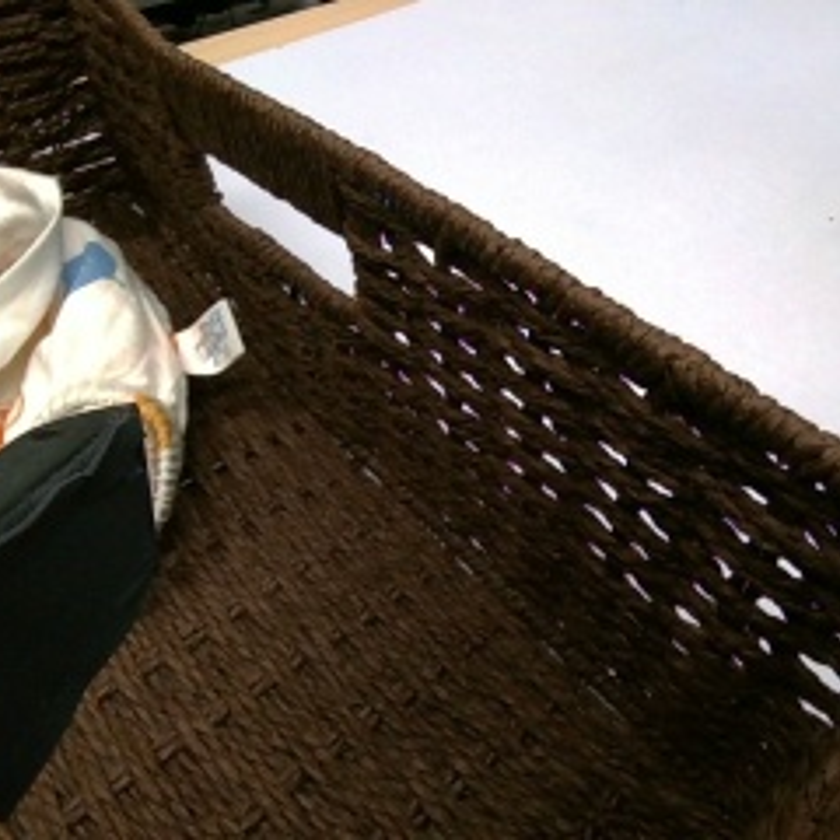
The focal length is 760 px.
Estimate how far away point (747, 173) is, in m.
0.391
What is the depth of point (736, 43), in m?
0.500
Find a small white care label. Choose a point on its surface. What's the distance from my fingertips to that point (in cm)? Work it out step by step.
Where the fingertips would meet: at (533, 433), depth ≈ 11.2 cm
Small white care label: at (211, 344), depth ≈ 26.3 cm
Forward = object depth - fingertip depth = 26.3 - 11.2 = 15.1 cm
Right of the fingertips ≈ -9.8 cm
Down from the fingertips ≈ -2.8 cm
Distance = sqrt(forward^2 + right^2 + down^2) = sqrt(15.1^2 + (-9.8)^2 + (-2.8)^2) = 18.2 cm
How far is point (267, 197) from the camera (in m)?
0.370
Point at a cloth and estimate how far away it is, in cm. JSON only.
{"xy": [71, 337], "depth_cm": 24.8}
